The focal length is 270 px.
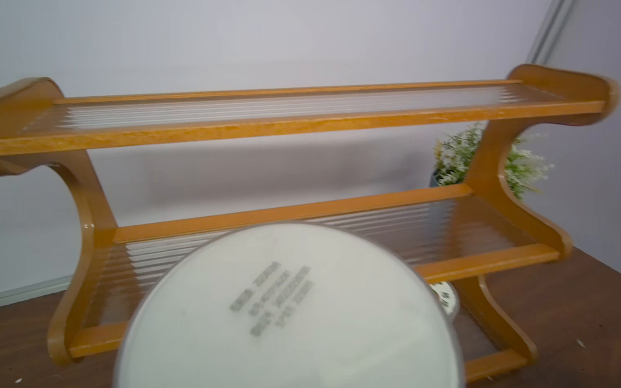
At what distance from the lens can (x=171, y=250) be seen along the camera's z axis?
0.273 m

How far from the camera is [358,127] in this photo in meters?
0.210

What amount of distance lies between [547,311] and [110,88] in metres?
0.707

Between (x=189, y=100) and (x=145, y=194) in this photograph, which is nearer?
(x=189, y=100)

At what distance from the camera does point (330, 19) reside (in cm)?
43.5

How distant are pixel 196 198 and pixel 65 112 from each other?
290mm

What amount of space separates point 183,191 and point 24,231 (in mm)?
236

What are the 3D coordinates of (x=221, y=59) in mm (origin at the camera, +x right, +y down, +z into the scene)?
(-129, -176, 393)

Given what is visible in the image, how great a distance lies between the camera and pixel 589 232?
0.638 metres

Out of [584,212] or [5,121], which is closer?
[5,121]

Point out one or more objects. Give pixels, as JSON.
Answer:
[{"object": "white lid", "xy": [278, 329]}]

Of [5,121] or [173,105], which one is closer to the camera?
[5,121]

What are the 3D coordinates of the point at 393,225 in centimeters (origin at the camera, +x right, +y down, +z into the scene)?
(9.7, 3.7, 33.5)

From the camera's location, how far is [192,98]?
231mm

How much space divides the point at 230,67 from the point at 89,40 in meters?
0.169

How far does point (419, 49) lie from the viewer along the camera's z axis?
1.738 ft

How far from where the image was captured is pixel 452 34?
21.50 inches

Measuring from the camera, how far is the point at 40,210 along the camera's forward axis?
1.239 feet
